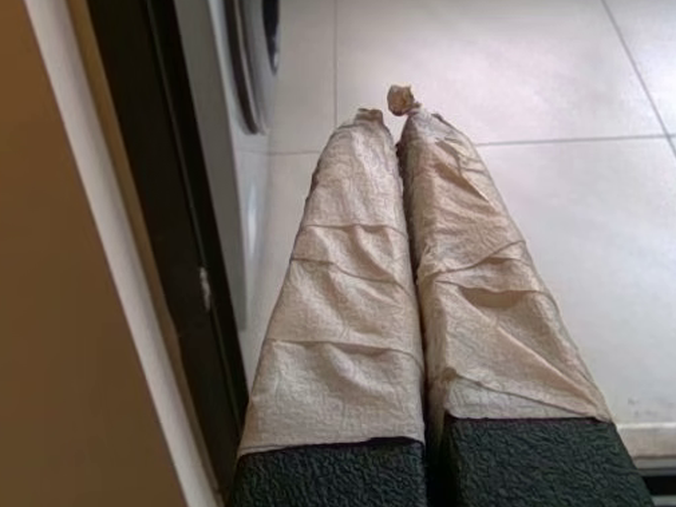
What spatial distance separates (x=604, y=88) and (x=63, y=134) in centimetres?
134.1

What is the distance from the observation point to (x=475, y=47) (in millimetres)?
1743

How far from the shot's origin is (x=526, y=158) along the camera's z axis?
4.968 feet

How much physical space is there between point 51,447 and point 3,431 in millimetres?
44

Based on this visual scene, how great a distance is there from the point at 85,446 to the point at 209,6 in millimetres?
450

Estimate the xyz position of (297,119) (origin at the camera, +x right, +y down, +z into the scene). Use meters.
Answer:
(-0.078, -0.253, 1.614)

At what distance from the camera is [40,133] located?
488mm

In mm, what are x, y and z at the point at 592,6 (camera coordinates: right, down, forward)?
(541, -530, 1824)

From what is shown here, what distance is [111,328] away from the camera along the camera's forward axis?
24.47 inches

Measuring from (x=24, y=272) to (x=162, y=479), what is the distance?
28.4cm

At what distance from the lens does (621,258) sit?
134.9 centimetres

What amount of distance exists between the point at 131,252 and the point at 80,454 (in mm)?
208

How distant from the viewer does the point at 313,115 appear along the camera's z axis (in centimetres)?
162.4

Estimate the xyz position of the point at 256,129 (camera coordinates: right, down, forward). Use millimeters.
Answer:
(-116, -176, 1204)

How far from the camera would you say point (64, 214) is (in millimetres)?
537

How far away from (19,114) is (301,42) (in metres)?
1.358

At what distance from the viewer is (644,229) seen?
54.72 inches

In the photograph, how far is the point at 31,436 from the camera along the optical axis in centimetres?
72.2
